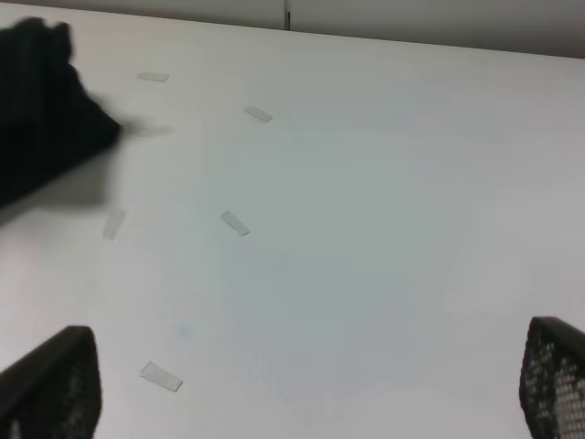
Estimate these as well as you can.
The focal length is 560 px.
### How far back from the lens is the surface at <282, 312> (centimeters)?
It's roughly 42.6 centimeters from the lens.

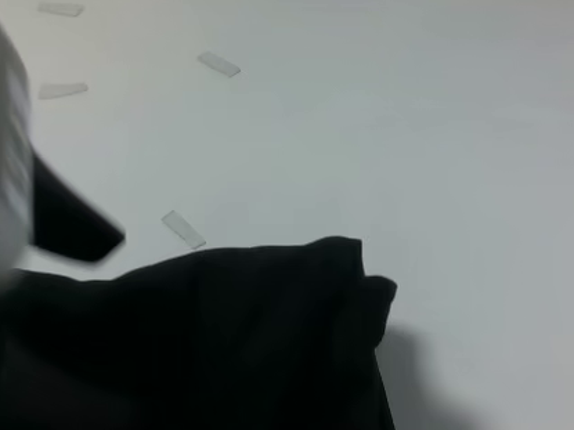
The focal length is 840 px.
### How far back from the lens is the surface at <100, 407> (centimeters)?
It's roughly 36.6 centimeters from the lens.

